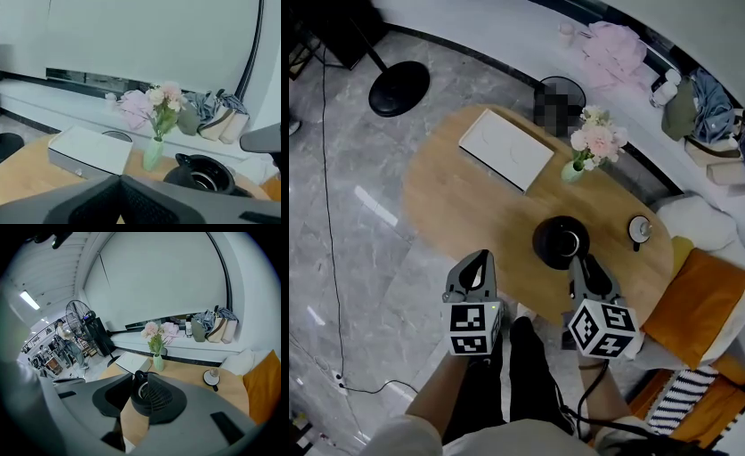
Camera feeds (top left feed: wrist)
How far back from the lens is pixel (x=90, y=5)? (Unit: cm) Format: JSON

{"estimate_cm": 85.4}

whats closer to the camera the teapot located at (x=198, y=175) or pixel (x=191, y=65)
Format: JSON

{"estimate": "teapot located at (x=198, y=175)"}

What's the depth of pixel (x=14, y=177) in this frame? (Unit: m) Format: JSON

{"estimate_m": 0.281}

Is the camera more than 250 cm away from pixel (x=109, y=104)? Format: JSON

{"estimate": false}

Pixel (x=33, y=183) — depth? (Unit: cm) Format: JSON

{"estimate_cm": 29.2}

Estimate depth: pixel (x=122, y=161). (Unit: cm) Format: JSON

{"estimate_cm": 36.7}

